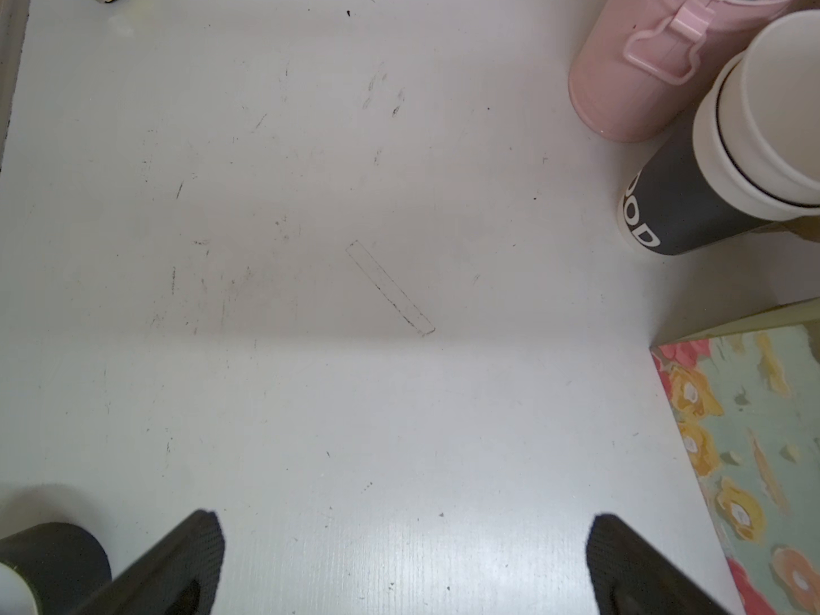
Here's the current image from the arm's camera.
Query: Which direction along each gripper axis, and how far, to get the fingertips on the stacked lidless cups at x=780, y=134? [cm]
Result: right: 17.6 centimetres, up: 8.1 centimetres and forward: 13.2 centimetres
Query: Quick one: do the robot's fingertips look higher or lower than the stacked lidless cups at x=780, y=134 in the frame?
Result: lower
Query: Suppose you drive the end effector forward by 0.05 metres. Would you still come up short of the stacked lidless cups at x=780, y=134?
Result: yes
